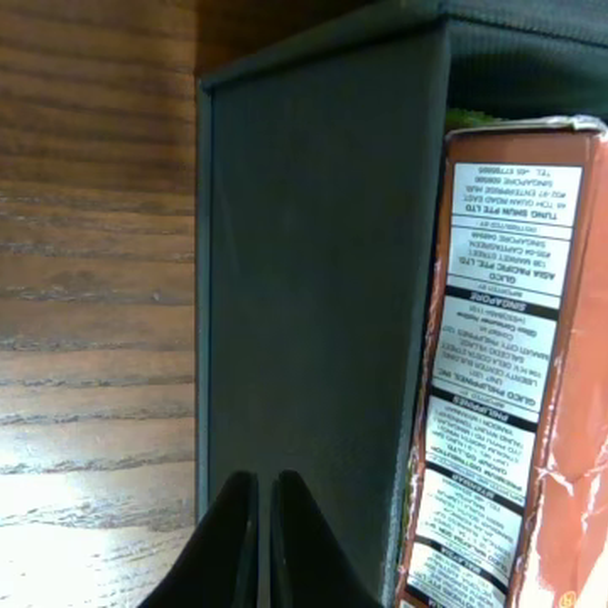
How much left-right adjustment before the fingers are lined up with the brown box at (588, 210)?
43 mm right
